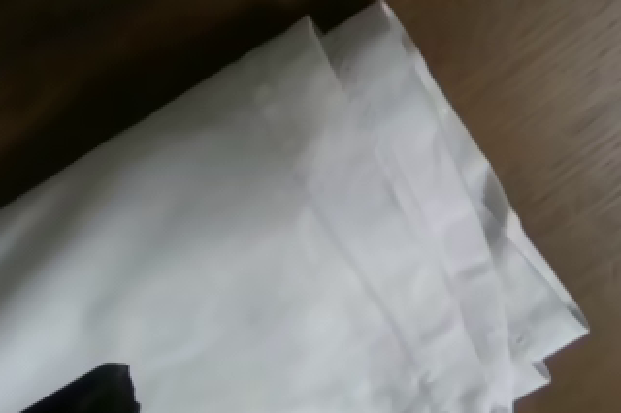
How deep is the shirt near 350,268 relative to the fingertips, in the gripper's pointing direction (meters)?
0.070m.
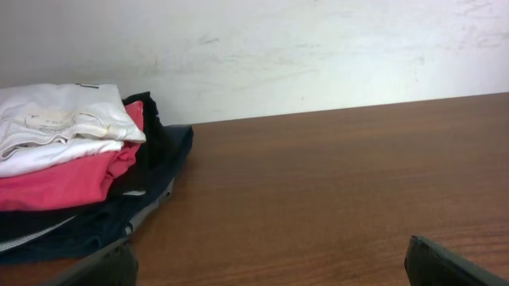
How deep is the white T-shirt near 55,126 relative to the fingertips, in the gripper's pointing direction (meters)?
0.267m.
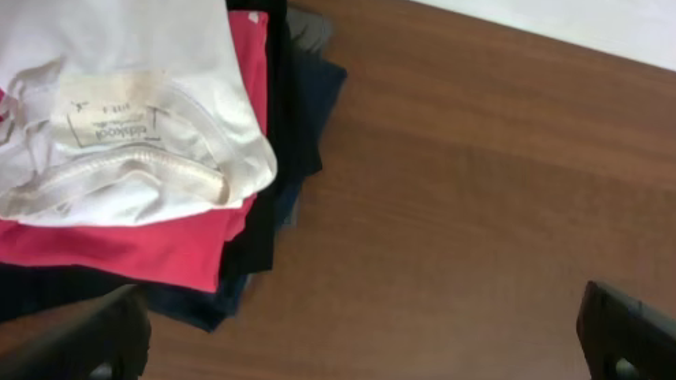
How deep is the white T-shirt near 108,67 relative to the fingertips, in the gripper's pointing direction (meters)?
0.225m.
